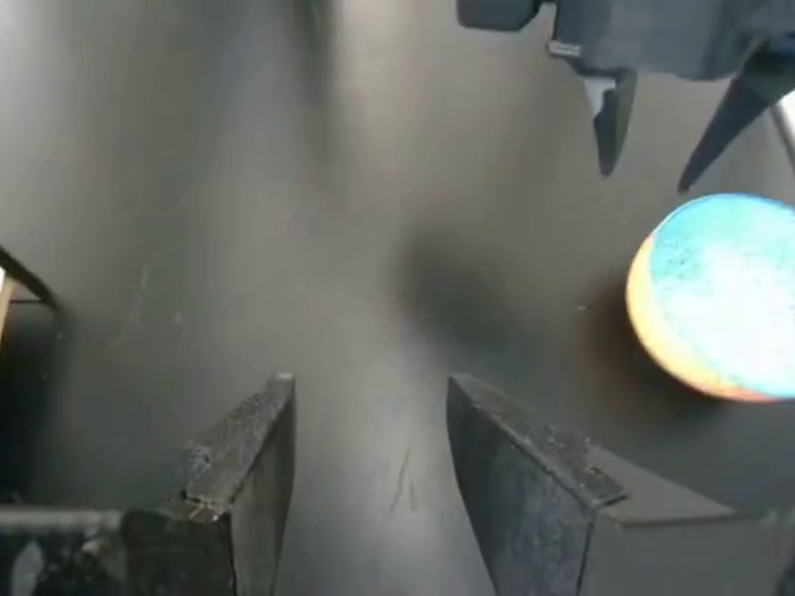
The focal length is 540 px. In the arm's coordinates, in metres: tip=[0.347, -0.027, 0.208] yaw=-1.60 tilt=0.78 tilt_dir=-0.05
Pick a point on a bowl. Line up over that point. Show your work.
Bowl: pixel (737, 288)
Going straight down, the gripper lands at: (338, 495)
Error right in the image ≈ 0.248 m
Error up in the image ≈ 0.117 m
Image right, in the arm's axes = (cos(yaw), sin(yaw)) = (cos(-1.60), sin(-1.60)) = (-0.029, -1.000)
Image up, in the arm's axes = (-sin(yaw), cos(yaw)) = (1.000, -0.029)
Move = error right · image right + error up · image up = 0.248 · (-0.029, -1.000) + 0.117 · (1.000, -0.029) = (0.110, -0.251) m
New position = tip + move = (0.347, -0.027) + (0.110, -0.251) = (0.457, -0.278) m
Distance to move = √(0.110² + (-0.251)²) = 0.274 m
Lined up already (within 0.02 m)? 0.274 ≥ 0.02, so no
